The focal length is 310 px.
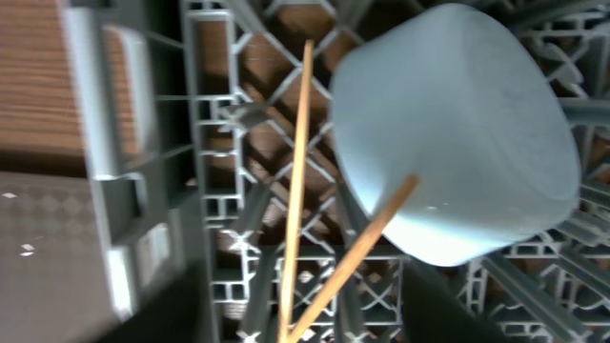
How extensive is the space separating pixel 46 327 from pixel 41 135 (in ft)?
0.533

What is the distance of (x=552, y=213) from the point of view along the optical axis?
0.361ft

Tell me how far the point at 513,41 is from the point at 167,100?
16.9 cm

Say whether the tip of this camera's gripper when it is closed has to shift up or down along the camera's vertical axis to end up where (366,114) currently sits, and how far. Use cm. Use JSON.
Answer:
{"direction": "up", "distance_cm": 5.5}

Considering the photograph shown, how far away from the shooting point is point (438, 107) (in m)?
0.100

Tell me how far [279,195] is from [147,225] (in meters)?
0.090

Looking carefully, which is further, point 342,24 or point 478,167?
point 342,24

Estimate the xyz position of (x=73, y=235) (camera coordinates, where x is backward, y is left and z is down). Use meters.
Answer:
(-0.238, 0.178, 0.051)

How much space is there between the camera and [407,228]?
0.383 feet

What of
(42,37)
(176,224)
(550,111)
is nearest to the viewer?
(550,111)

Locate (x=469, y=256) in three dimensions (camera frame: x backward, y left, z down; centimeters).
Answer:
(-12.7, -6.9, 3.6)

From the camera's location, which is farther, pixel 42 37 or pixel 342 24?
pixel 42 37

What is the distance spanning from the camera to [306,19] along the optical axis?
197 mm

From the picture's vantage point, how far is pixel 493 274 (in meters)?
0.208

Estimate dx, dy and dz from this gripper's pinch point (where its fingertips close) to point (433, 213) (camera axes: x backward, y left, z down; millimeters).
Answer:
(-16, -47, -19)

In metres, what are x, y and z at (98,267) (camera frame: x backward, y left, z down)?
(-0.244, 0.162, 0.078)

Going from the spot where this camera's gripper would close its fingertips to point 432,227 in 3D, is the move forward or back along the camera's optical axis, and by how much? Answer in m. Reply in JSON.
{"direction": "forward", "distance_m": 0.020}

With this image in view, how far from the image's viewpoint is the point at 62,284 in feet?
0.814

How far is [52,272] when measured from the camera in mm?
246

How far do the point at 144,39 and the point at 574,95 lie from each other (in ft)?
0.832

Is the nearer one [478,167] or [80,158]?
[478,167]

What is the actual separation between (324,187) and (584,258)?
7.22 inches

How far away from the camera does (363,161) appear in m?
0.115

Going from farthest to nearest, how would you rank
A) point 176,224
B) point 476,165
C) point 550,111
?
point 176,224
point 550,111
point 476,165

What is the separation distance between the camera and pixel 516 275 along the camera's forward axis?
19.3cm

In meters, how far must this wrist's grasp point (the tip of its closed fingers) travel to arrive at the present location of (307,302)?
0.145

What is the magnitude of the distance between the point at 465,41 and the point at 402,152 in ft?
0.137
